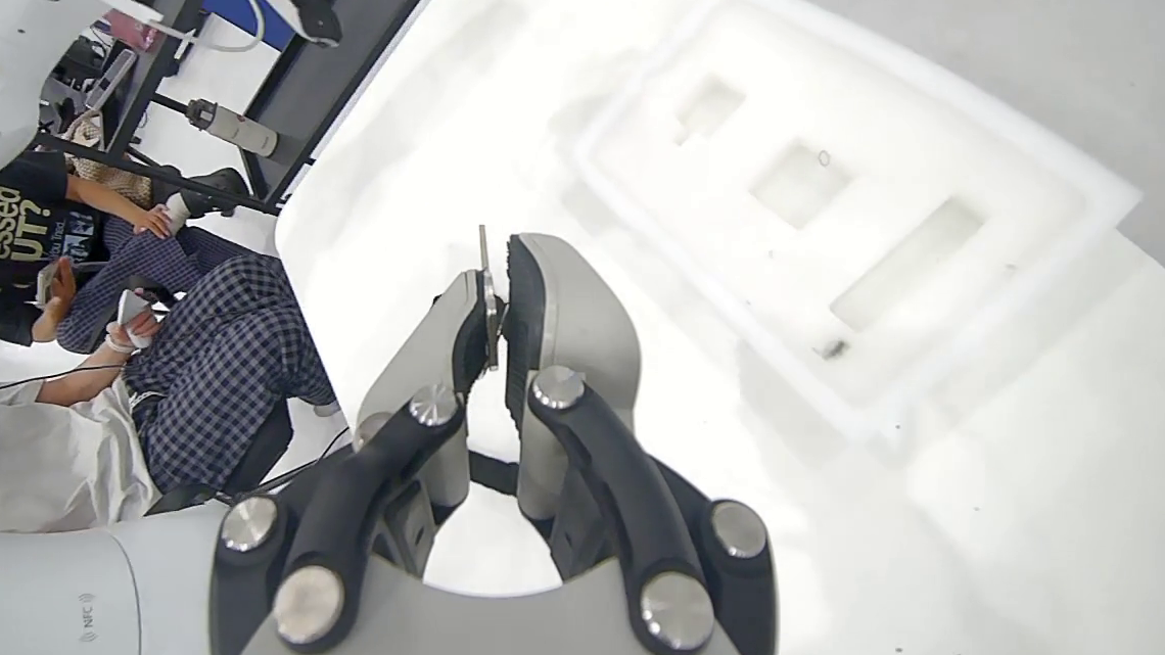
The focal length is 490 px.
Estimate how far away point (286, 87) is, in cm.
129.3
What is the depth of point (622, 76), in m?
0.46
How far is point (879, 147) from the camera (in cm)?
30.4
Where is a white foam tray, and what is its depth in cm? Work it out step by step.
Pixel: (856, 205)
Edge pixels: (681, 24), (999, 321)
Size in the image = √((999 - 681)² + (321 - 24)²) = 435 px
Real size ≈ 29.5 cm
Distance = focal length · real size / size in the image = 490 · 29.5 / 435 = 33.2 cm
